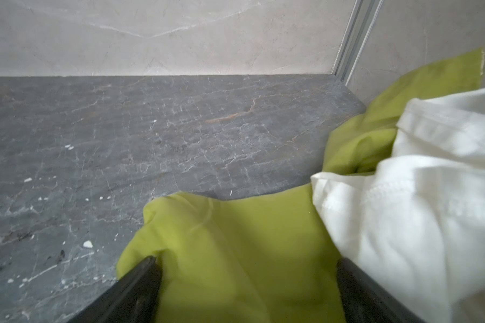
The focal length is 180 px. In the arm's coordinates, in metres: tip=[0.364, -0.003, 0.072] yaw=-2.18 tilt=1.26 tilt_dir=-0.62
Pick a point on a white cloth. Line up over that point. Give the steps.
White cloth: at (421, 221)
Where the gripper would land: (241, 295)
Error right in the picture: about 0.081 m
Error up in the picture: about 0.009 m
Picture right, in the arm's axes = (cos(yaw), sin(yaw)) = (cos(-2.18), sin(-2.18)) = (-0.572, -0.820)
Picture up, in the arm's axes = (-sin(yaw), cos(yaw)) = (0.820, -0.572)
Move = error right * picture right + error up * picture up = 0.081 * (-0.572, -0.820) + 0.009 * (0.820, -0.572) = (-0.039, -0.072) m
New position = tip + move = (0.364, -0.003) + (-0.039, -0.072) = (0.325, -0.075) m
Length of the move = sqrt((-0.039)^2 + (-0.072)^2) = 0.082 m
Already lined up (within 0.02 m)? 0.082 >= 0.02, so no
